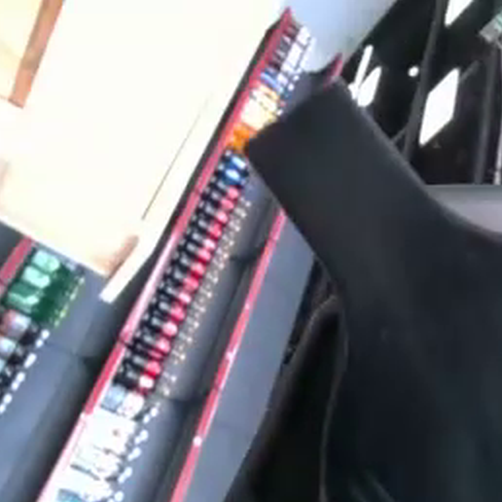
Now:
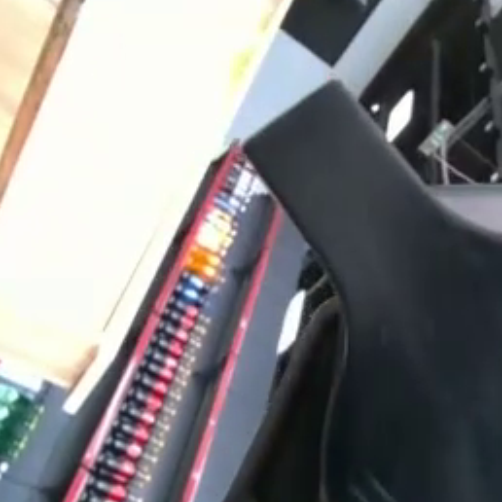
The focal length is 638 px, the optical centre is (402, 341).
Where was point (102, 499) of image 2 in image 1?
[138, 373]
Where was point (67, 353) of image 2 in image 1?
[105, 241]
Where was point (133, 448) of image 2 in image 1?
[169, 326]
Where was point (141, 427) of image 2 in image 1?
[177, 306]
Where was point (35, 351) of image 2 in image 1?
[73, 236]
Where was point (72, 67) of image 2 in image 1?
out of view
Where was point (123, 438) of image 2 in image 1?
[160, 316]
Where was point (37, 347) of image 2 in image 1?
[76, 231]
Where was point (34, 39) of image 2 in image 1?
out of view
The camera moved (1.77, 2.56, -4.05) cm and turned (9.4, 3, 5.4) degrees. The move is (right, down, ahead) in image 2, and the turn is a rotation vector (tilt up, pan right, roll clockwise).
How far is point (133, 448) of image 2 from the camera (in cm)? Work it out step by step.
Match in image 1: (169, 326)
Lens distortion: small
Corrected for the turn = (169, 326) rotated by (-9.4, -3, -5.4) degrees = (132, 456)
Disparity in y = 456 - 448 = 8 px, too small to triangulate
Depth by eye ~ 259.5 cm
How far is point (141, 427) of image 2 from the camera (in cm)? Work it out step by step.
Match in image 1: (177, 306)
Lens distortion: small
Corrected for the turn = (177, 306) rotated by (-9.4, -3, -5.4) degrees = (140, 435)
Disparity in y = 435 - 427 = 8 px, too small to triangulate
Depth by eye ~ 267.3 cm
